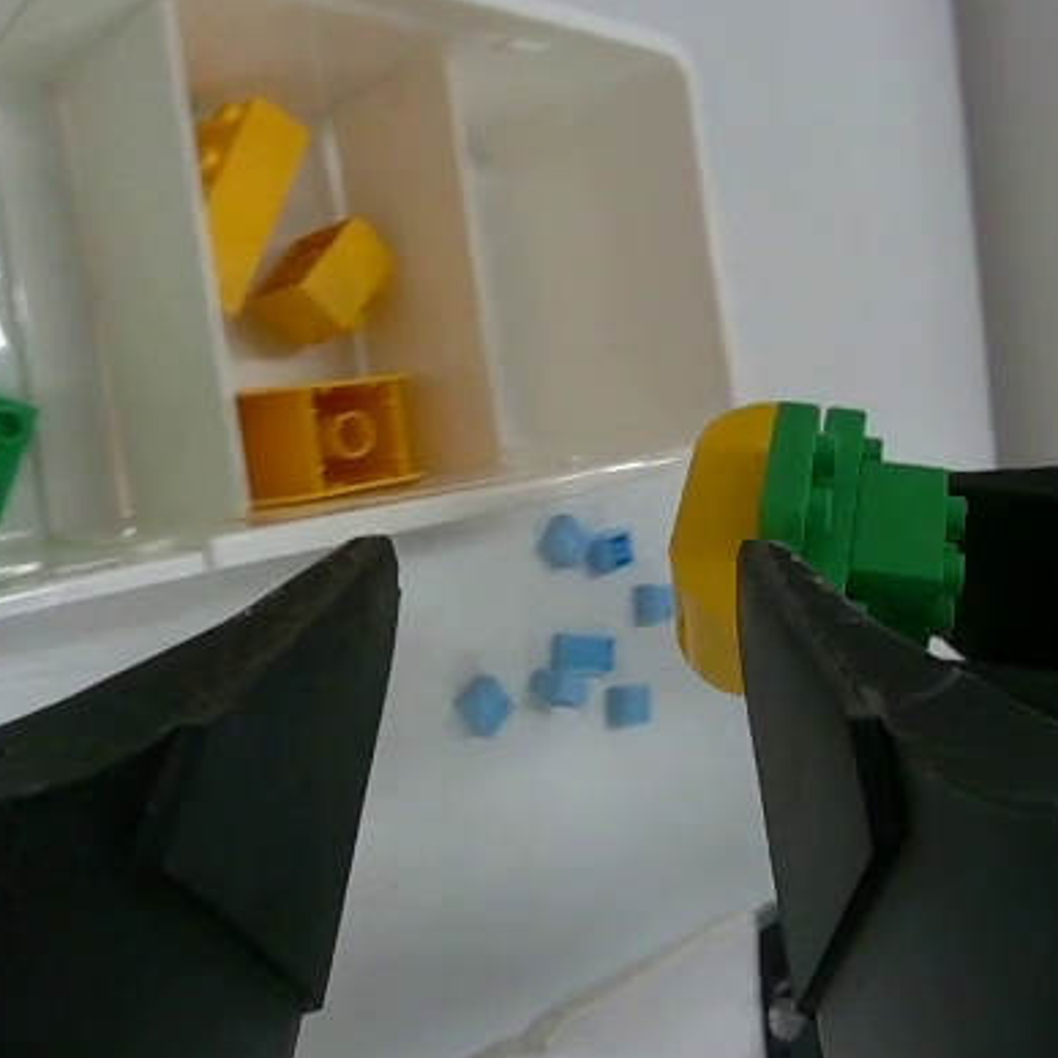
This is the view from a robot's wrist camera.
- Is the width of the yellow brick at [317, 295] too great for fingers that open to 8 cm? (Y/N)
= N.
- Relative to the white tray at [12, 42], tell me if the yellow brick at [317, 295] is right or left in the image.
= right
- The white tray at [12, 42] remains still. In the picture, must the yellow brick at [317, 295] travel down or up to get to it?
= up
